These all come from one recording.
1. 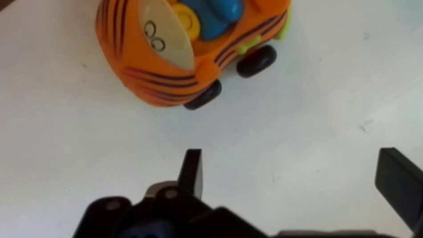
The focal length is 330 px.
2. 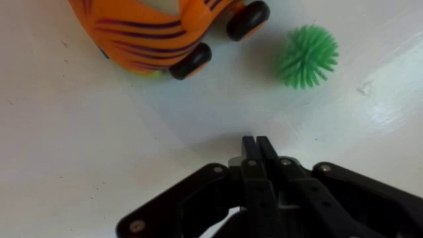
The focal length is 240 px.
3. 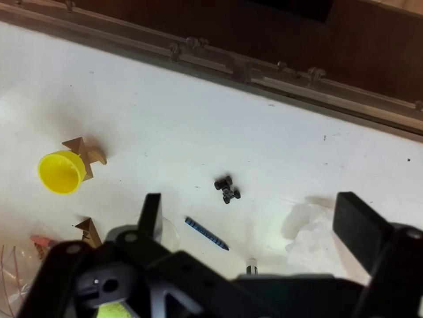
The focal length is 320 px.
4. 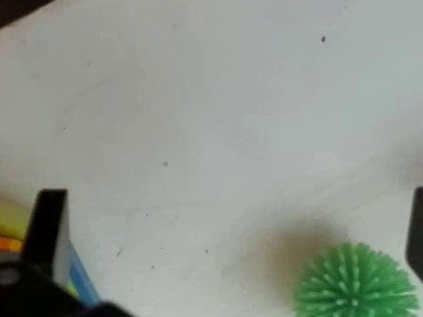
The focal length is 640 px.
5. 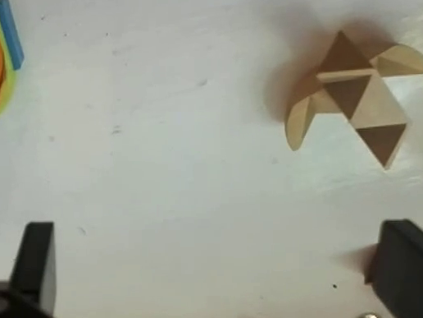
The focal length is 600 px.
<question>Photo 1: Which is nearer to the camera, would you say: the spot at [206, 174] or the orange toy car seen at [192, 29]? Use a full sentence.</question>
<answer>Looking at the spot at [206, 174] and the orange toy car seen at [192, 29], what sits nearer the lens is the orange toy car seen at [192, 29].</answer>
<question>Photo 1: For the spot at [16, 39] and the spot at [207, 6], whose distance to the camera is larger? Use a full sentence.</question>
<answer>For the spot at [16, 39] versus the spot at [207, 6], the deeper object is the spot at [16, 39].</answer>
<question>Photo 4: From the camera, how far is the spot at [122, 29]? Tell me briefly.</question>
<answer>The depth of the spot at [122, 29] is 22.0 centimetres.</answer>
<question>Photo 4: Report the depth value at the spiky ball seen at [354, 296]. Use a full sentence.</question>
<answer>The spiky ball seen at [354, 296] has a depth from the camera of 21.7 centimetres.</answer>
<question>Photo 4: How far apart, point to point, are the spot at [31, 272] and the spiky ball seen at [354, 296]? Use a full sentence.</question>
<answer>The straight-line distance between the spot at [31, 272] and the spiky ball seen at [354, 296] is 13.2 centimetres.</answer>
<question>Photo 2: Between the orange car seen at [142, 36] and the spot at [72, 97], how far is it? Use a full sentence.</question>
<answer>The estimated distance from the orange car seen at [142, 36] to the spot at [72, 97] is 9.6 centimetres.</answer>
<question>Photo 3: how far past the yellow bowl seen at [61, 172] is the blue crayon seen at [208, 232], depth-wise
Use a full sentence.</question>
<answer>The depth of the blue crayon seen at [208, 232] exceeds that of the yellow bowl seen at [61, 172] by 7.6 centimetres.</answer>
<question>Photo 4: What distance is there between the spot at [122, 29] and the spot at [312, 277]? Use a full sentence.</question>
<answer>The vector from the spot at [122, 29] to the spot at [312, 277] has a length of 10.7 centimetres.</answer>
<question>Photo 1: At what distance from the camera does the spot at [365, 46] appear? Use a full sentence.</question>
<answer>Judging by eye, the spot at [365, 46] is 22.6 centimetres from the camera.</answer>
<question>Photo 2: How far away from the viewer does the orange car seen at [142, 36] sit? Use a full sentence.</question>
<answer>The depth at the orange car seen at [142, 36] is 11.4 centimetres.</answer>
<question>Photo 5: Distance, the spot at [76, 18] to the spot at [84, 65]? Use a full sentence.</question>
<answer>distance from the spot at [76, 18] to the spot at [84, 65] is roughly 2.4 centimetres</answer>
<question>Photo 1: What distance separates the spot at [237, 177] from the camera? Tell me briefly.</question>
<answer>The spot at [237, 177] sits 25.4 centimetres from the camera.</answer>
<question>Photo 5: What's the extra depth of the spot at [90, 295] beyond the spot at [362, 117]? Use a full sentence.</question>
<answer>The front-to-back separation from the spot at [362, 117] back to the spot at [90, 295] is 7.7 centimetres.</answer>
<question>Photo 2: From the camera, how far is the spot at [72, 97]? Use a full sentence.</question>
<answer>The distance from the camera to the spot at [72, 97] is 17.6 centimetres.</answer>
